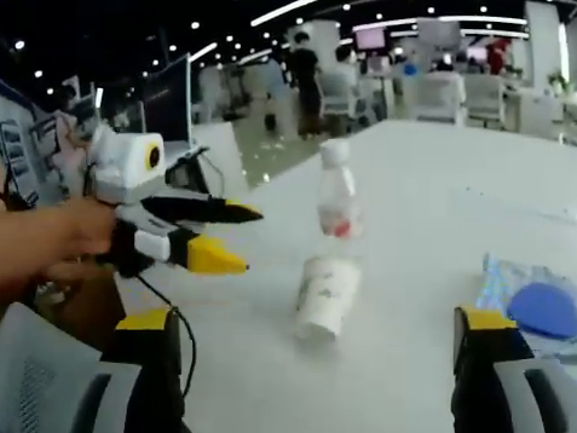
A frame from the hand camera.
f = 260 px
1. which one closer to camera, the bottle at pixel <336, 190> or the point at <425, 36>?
Between the bottle at pixel <336, 190> and the point at <425, 36>, the one closer to the camera is the bottle at pixel <336, 190>.
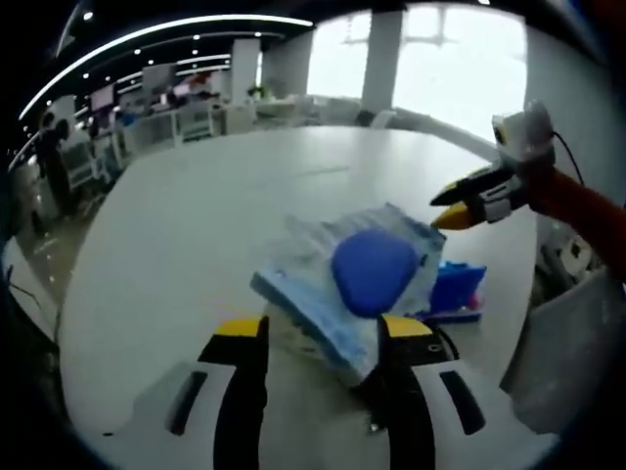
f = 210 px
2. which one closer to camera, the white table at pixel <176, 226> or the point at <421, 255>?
Between the white table at pixel <176, 226> and the point at <421, 255>, the one closer to the camera is the point at <421, 255>.
